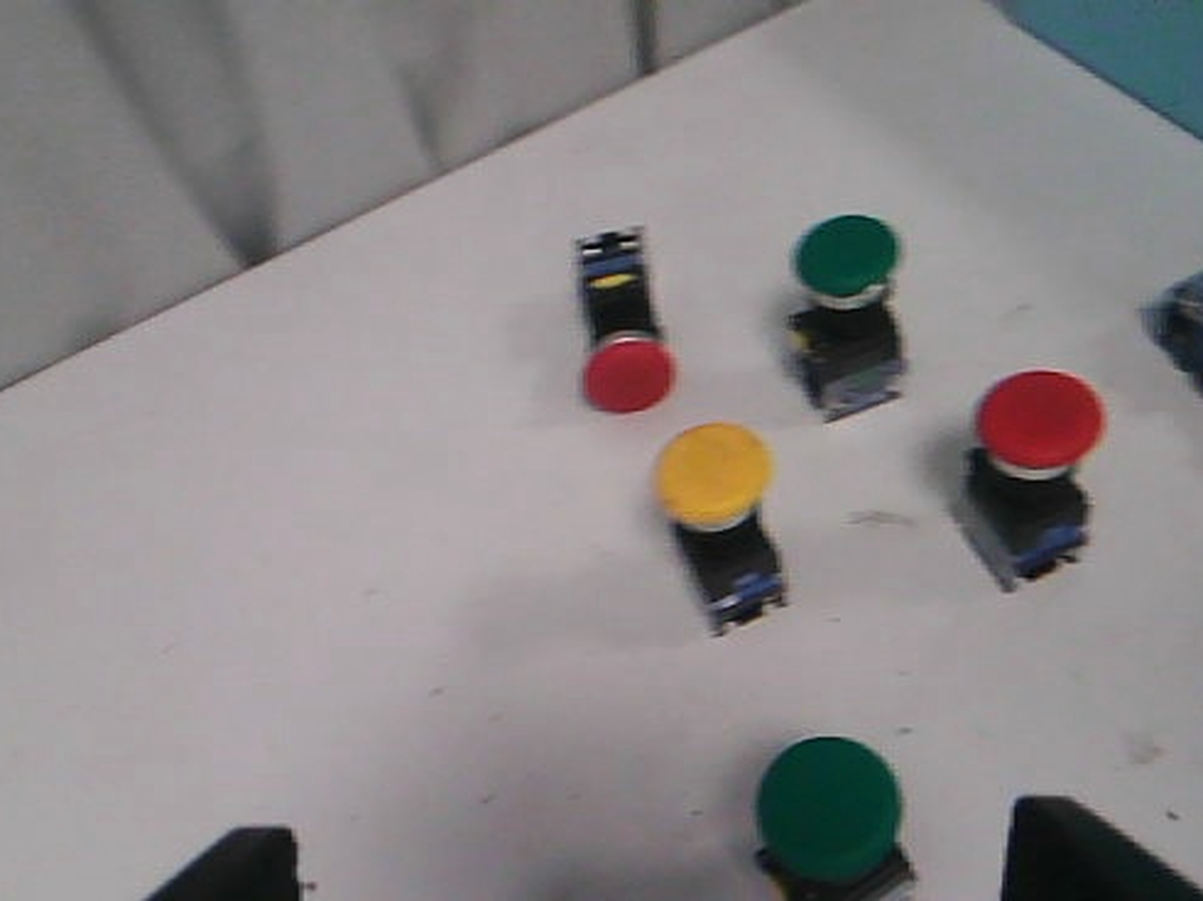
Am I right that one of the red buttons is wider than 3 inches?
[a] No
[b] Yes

a

